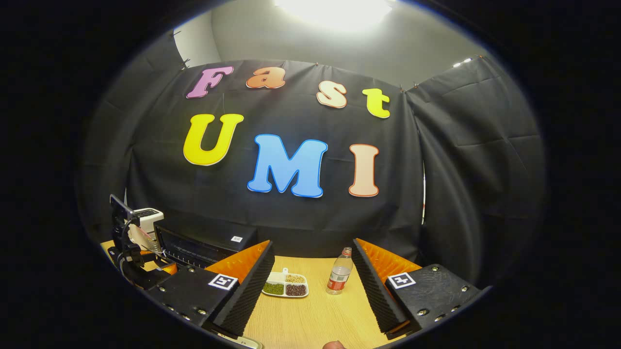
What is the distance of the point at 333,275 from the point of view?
357 millimetres

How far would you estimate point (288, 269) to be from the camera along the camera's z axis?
0.501 m

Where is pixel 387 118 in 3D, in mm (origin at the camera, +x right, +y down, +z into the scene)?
(452, -399, 778)

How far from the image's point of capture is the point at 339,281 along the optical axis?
34.6 centimetres

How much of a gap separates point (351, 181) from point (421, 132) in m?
0.622

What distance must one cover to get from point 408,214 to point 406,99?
90.9 cm

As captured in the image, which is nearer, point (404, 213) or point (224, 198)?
point (224, 198)

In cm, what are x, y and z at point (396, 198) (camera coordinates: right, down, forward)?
(44.6, 11.8, 72.3)

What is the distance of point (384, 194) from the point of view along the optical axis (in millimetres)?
713

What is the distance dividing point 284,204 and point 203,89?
849 mm

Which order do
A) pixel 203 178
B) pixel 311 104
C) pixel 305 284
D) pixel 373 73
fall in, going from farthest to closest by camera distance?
pixel 373 73, pixel 311 104, pixel 203 178, pixel 305 284

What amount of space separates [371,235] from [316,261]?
0.989 ft

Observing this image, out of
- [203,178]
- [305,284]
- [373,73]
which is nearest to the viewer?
[305,284]

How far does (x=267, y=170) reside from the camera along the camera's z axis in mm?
608

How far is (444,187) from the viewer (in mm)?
600

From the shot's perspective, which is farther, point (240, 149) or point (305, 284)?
point (240, 149)

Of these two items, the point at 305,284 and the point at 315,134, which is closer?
the point at 305,284

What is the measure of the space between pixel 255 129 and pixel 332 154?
36.4cm

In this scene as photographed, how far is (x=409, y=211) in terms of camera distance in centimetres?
70.9

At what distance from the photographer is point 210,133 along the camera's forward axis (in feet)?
1.863

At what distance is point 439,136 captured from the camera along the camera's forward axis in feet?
2.096

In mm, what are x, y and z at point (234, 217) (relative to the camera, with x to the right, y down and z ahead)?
(-318, 186, 566)

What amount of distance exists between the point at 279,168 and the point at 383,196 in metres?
0.516
